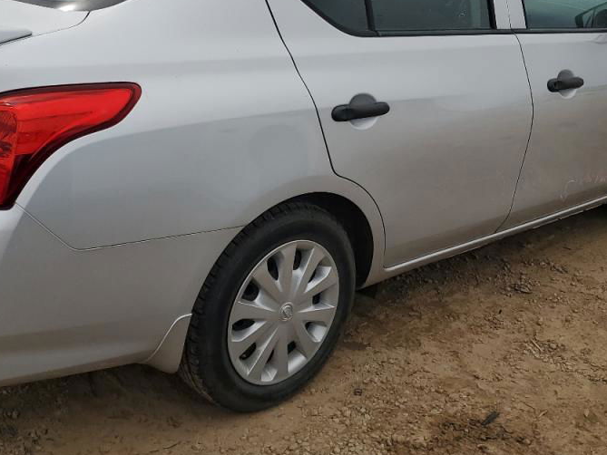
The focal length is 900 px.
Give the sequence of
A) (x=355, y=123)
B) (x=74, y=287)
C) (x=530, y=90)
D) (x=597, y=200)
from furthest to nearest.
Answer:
(x=597, y=200) > (x=530, y=90) > (x=355, y=123) > (x=74, y=287)

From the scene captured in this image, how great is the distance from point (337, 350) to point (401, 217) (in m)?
0.61

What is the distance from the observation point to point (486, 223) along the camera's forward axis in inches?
140

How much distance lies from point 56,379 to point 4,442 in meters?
0.34

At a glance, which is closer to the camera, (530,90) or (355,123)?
(355,123)

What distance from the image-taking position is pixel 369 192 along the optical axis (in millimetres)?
2967

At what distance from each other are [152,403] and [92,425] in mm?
218

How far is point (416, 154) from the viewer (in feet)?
10.1

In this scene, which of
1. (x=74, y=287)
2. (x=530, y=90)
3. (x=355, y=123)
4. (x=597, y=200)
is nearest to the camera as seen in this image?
(x=74, y=287)

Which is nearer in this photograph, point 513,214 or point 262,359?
point 262,359

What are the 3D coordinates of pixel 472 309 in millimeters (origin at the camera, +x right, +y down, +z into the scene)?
(705, 339, 3858)

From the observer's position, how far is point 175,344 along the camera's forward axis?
2.63 meters

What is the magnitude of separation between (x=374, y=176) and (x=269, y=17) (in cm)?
63

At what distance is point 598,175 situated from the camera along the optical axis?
4049mm

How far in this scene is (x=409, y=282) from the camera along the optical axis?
405 cm

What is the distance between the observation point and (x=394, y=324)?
3676mm

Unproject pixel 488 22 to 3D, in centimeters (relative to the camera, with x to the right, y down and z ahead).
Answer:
(70, -78, 340)

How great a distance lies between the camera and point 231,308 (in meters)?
2.70

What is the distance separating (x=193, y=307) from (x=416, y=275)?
171 cm

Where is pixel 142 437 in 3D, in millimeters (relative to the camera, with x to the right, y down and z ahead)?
(-503, 652, 2861)

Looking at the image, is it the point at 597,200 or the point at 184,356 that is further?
the point at 597,200

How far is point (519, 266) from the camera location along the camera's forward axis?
4301 mm

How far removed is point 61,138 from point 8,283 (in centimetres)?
38
